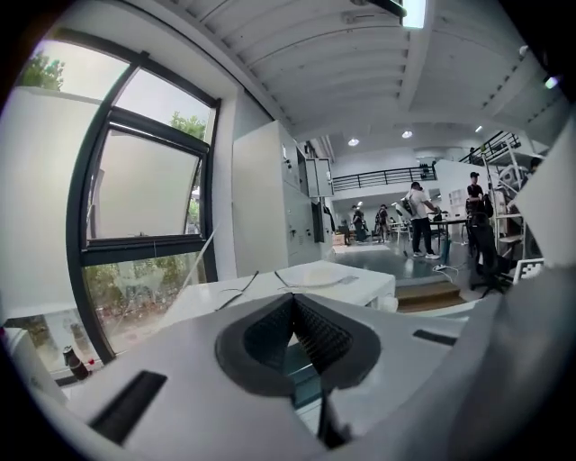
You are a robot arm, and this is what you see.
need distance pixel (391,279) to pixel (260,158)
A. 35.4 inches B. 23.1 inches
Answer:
A.
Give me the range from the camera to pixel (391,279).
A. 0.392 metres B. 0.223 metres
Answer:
B.
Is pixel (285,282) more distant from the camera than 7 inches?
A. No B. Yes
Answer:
B.
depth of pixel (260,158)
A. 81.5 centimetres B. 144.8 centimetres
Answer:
A.
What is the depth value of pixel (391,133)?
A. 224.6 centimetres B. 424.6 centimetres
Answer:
B.
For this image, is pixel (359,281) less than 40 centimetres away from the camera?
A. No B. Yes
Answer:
B.
